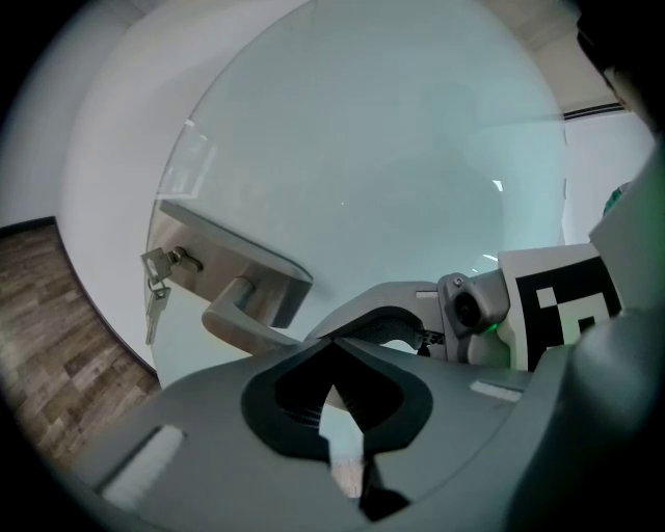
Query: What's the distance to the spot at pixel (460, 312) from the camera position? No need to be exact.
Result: 0.09 m.
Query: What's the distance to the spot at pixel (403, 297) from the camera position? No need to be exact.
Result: 0.10 m.
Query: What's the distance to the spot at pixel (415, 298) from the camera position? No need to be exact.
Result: 0.10 m.
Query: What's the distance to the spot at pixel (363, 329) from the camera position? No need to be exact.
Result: 0.11 m.
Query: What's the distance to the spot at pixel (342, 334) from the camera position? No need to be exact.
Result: 0.11 m.
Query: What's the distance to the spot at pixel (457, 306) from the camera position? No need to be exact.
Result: 0.09 m.
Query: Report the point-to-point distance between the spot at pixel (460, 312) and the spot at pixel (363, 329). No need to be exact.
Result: 0.07 m.
